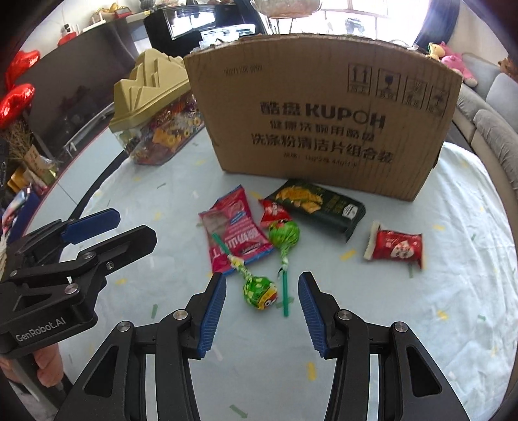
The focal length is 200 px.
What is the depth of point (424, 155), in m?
0.122
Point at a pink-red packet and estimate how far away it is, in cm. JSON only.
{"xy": [229, 218], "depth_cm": 17.9}
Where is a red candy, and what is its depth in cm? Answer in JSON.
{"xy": [385, 244], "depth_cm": 13.7}
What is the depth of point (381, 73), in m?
0.087
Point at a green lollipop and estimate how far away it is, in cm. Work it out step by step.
Position in the image: (285, 233)
Endpoints: (284, 220), (284, 314)
Apparent span = 314 − 220 = 94 px
Real span ≈ 7.3 cm
Depth = focal length × real span / apparent span = 200 × 7.3 / 94 = 15.5 cm
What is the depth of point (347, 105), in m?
0.120
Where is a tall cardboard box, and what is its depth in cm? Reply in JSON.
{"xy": [351, 113], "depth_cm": 12.4}
